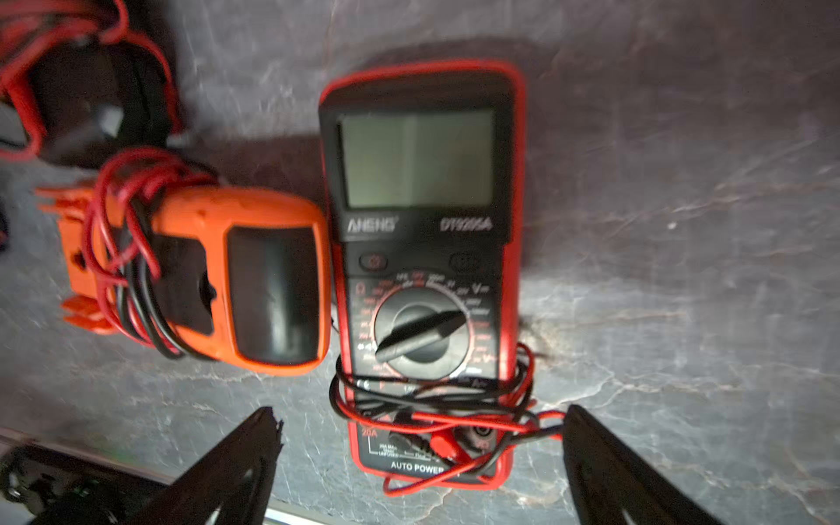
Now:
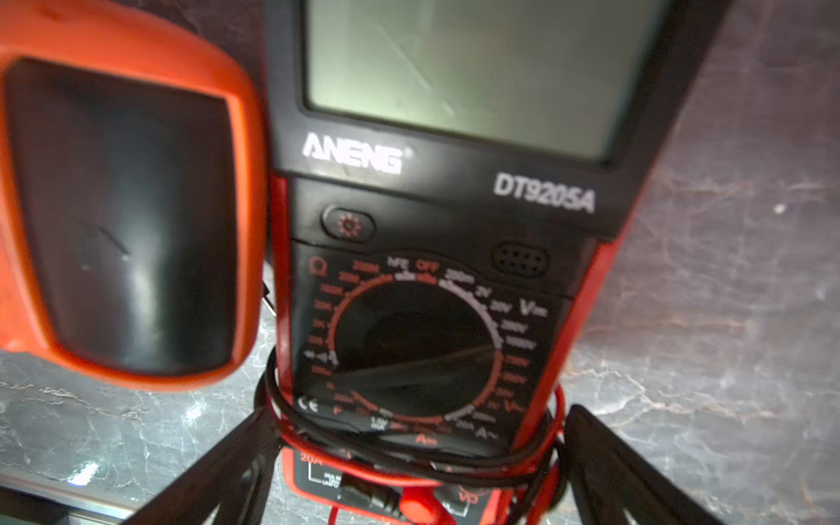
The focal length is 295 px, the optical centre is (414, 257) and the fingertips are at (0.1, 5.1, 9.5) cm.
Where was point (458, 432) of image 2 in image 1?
[460, 385]
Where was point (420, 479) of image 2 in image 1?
[440, 420]
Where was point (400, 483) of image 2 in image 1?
[428, 430]
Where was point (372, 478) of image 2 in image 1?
[409, 431]
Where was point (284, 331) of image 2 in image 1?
[345, 336]
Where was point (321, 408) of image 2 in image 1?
[371, 385]
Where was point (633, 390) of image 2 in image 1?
[604, 375]
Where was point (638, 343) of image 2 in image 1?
[597, 335]
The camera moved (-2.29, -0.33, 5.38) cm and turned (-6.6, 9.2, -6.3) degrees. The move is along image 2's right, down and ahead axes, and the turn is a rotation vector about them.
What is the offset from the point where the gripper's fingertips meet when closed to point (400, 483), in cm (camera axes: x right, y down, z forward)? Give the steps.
Match in image 1: (428, 430)
Lens distortion: small
Corrected for the turn = (428, 430) rotated by (6.6, -9.2, 6.3) degrees = (365, 386)
Shift in y = 386 - 483 = -97 px
Pixels from centre = 386 - 257 = 129 px
Depth = (focal length * move down - pixels from centre * move ahead) / shift = (295 * (-0.33) - 129 * 5.38) / (-97) = (-97.35 - 694.02) / (-97) = -791.37 / (-97) = 8.2 cm
Right of the camera ≈ -0.4 cm
Down from the camera ≈ 5.8 cm
From the fingertips = (right, down, depth) - fingertips = (-0.4, 5.8, 8.2) - (0.1, 5.1, 9.5) = (-0.5, 0.7, -1.3) cm
Would closing now pinch that exact spot? yes
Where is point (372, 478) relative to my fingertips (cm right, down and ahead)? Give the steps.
Match in image 1: (409, 431)
Lens distortion: small
Corrected for the turn = (409, 431) rotated by (6.6, -9.2, 6.3) degrees = (346, 387)
Shift in y = 387 - 478 = -91 px
Pixels from centre = 387 - 257 = 130 px
Depth = (focal length * move down - pixels from centre * move ahead) / shift = (295 * (-0.33) - 130 * 5.38) / (-91) = (-97.35 - 699.4) / (-91) = -796.75 / (-91) = 8.8 cm
Right of the camera ≈ -1.2 cm
Down from the camera ≈ 6.1 cm
From the fingertips = (right, down, depth) - fingertips = (-1.2, 6.1, 8.8) - (0.1, 5.1, 9.5) = (-1.3, 1.0, -0.7) cm
Would closing now pinch that exact spot? yes
